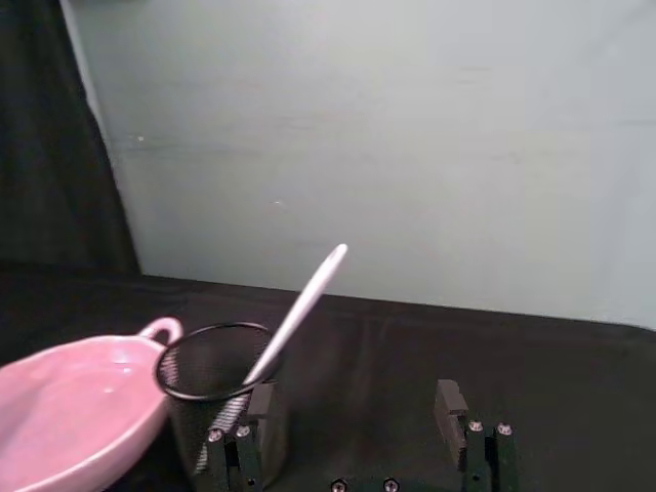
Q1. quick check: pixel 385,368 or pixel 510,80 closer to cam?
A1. It looks like pixel 385,368 is nearer.

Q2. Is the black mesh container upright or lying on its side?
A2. Upright

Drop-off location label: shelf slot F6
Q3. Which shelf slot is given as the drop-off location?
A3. The drop-off location is shelf slot F6.

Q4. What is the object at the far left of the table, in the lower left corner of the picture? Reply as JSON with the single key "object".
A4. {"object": "pink dish with a loop handle"}

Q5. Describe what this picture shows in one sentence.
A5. A pink handled dish and a black mesh cup holding a pale stick-like utensil sit on a black cloth in front of a plain light grey wall, with the dark gripper fingers at the bottom.

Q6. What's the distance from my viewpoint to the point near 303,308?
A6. The camera is 28.1 centimeters from the point near 303,308.

